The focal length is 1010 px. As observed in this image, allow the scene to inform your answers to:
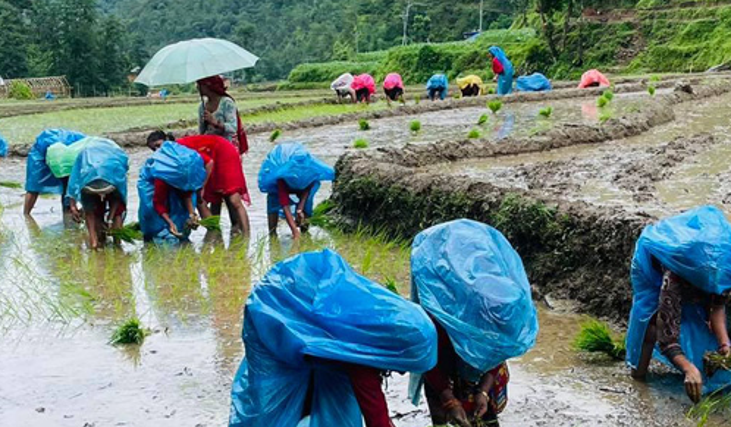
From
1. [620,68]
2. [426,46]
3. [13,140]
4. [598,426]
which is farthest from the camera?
[426,46]

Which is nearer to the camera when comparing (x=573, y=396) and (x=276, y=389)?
(x=276, y=389)

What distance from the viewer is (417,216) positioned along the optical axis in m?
9.61

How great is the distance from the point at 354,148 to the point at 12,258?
22.8 feet

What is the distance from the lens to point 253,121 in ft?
74.6

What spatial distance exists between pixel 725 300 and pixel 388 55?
4991 centimetres

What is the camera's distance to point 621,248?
7.02 metres

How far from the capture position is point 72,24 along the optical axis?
5548 cm

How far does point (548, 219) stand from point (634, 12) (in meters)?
41.5

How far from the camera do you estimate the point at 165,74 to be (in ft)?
30.5

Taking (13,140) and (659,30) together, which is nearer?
(13,140)

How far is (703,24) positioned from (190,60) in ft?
119

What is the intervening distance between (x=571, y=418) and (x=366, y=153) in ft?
23.9

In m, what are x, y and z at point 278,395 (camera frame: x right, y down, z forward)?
(-0.37, 0.77, 4.26)

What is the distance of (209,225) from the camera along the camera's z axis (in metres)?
10.5

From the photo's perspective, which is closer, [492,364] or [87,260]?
[492,364]

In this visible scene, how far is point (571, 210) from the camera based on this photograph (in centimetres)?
769

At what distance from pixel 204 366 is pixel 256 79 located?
225 ft

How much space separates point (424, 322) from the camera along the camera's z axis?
3.91 m

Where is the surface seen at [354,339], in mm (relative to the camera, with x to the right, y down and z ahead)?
(-39, 490, 3896)

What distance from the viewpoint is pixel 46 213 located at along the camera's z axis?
1244 cm

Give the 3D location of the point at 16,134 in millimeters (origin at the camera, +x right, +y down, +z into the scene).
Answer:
(-7618, -1730, 22389)

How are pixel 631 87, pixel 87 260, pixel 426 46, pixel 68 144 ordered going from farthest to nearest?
pixel 426 46 > pixel 631 87 > pixel 68 144 > pixel 87 260
